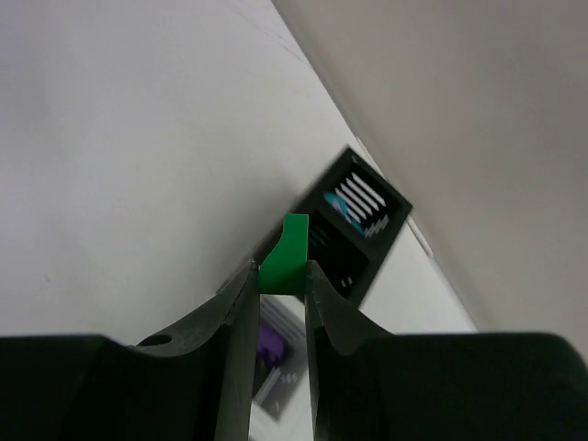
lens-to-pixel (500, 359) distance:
3.2 centimeters
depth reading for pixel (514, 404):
3.0 centimeters
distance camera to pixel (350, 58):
62.9 centimeters
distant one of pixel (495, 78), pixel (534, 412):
pixel (495, 78)
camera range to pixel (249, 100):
55.3 centimeters
